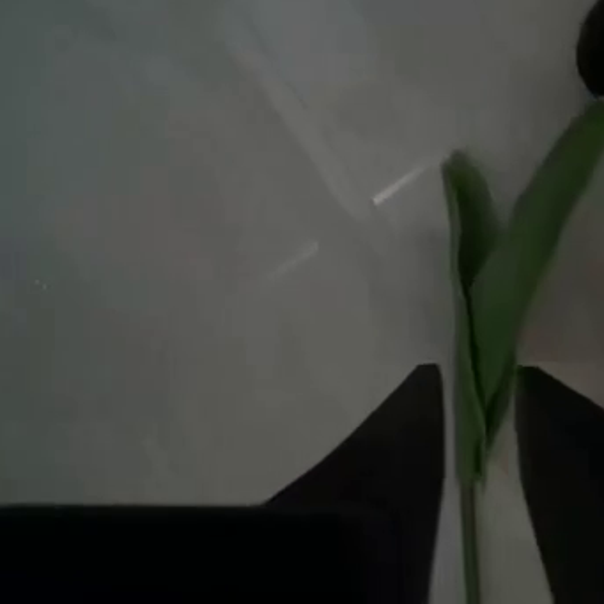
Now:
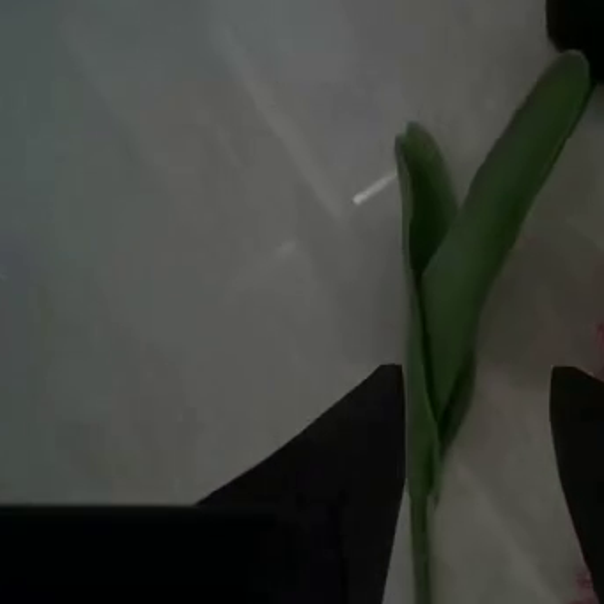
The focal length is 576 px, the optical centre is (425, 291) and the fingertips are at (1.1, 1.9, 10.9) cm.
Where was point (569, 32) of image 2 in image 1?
[598, 77]
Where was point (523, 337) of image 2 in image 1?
[558, 334]
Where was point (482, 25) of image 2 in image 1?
[513, 58]
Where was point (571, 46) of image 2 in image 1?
[601, 92]
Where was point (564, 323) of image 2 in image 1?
[596, 321]
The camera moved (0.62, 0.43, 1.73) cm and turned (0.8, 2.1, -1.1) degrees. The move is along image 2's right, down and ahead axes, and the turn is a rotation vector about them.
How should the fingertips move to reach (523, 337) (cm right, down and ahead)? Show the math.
Same point in image 1: (558, 334)
Lens distortion: small
Without the rotation = (558, 334) rotated by (-0.8, -2.1, 1.1) degrees = (535, 344)
Parallax in x = 535 - 523 = 12 px
Pixels from centre = 535 - 425 = 110 px
Depth = (focal length * move right - pixels from centre * move ahead) / parallax = (576 * 0.62 - 110 * 1.73) / 12 = (357.12 - 190.3) / 12 = 166.82 / 12 = 13.9 cm
Right of the camera = (x - centre x) * depth / focal length = (523 - 425) * 13.9 / 576 = 2.4 cm
Down from the camera = (y - centre y) * depth / focal length = (337 - 291) * 13.9 / 576 = 1.1 cm
From the fingertips = (right, down, depth) - fingertips = (2.4, 1.1, 13.9) - (1.1, 1.9, 10.9) = (1.3, -0.8, 3.0) cm
Between the fingers? no
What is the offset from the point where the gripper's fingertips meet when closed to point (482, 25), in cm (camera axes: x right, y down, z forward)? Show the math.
Same point in image 1: (513, 58)
Lens distortion: small
Without the rotation = (513, 58) rotated by (-0.8, -2.1, 1.1) degrees = (495, 70)
Parallax in y = 70 - 25 = 45 px
Pixels from centre = 70 - 291 = -221 px
Depth = (focal length * move down - pixels from centre * move ahead) / parallax = (576 * 0.43 - (-221) * 1.73) / 45 = (247.68 - (-382.33)) / 45 = 630.01 / 45 = 14.0 cm
Right of the camera = (x - centre x) * depth / focal length = (482 - 425) * 14.0 / 576 = 1.4 cm
Down from the camera = (y - centre y) * depth / focal length = (25 - 291) * 14.0 / 576 = -6.5 cm
From the fingertips = (right, down, depth) - fingertips = (1.4, -6.5, 14.0) - (1.1, 1.9, 10.9) = (0.3, -8.4, 3.1) cm
Between the fingers? no
